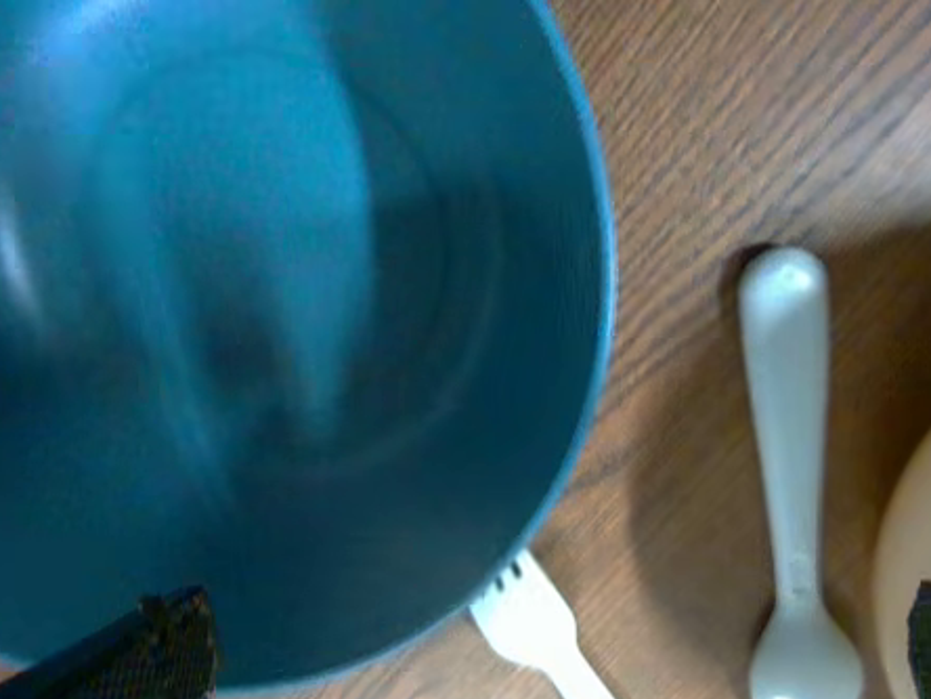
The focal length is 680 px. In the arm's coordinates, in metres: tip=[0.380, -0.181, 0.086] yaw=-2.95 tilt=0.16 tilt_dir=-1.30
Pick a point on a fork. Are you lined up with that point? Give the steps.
Fork: pixel (521, 609)
Where the gripper would land: (547, 521)
Gap right in the image ≈ -0.008 m
Gap up in the image ≈ -0.057 m
Image right, in the arm's axes = (cos(yaw), sin(yaw)) = (cos(-2.95), sin(-2.95)) = (-0.982, -0.190)
Image up, in the arm's axes = (-sin(yaw), cos(yaw)) = (0.190, -0.982)
Move = gap right × image right + gap up × image up = -0.008 × (-0.982, -0.190) + (-0.057) × (0.190, -0.982) = (-0.003, 0.057) m
New position = tip + move = (0.380, -0.181) + (-0.003, 0.057) = (0.377, -0.124) m
Distance to move = √((-0.003)² + 0.057²) = 0.057 m
Lined up (within 0.02 m)? 0.057 ≥ 0.02, so no
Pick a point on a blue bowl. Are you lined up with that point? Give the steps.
Blue bowl: pixel (246, 210)
Where the gripper would land: (547, 521)
Gap right in the image ≈ -0.078 m
Gap up in the image ≈ 0.053 m
Image right, in the arm's axes = (cos(yaw), sin(yaw)) = (cos(-2.95), sin(-2.95)) = (-0.982, -0.190)
Image up, in the arm's axes = (-sin(yaw), cos(yaw)) = (0.190, -0.982)
Move = gap right × image right + gap up × image up = -0.078 × (-0.982, -0.190) + 0.053 × (0.190, -0.982) = (0.087, -0.037) m
New position = tip + move = (0.380, -0.181) + (0.087, -0.037) = (0.467, -0.218) m
Distance to move = √(0.087² + (-0.037)²) = 0.095 m
Lined up (within 0.02 m)? 0.095 ≥ 0.02, so no
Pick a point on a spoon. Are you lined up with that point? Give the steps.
Spoon: pixel (806, 664)
Where the gripper would land: (547, 521)
Gap right in the image ≈ 0.078 m
Gap up in the image ≈ -0.078 m
Image right, in the arm's axes = (cos(yaw), sin(yaw)) = (cos(-2.95), sin(-2.95)) = (-0.982, -0.190)
Image up, in the arm's axes = (-sin(yaw), cos(yaw)) = (0.190, -0.982)
Move = gap right × image right + gap up × image up = 0.078 × (-0.982, -0.190) + (-0.078) × (0.190, -0.982) = (-0.091, 0.062) m
New position = tip + move = (0.380, -0.181) + (-0.091, 0.062) = (0.289, -0.119) m
Distance to move = √((-0.091)² + 0.062²) = 0.110 m
Lined up (within 0.02 m)? 0.110 ≥ 0.02, so no
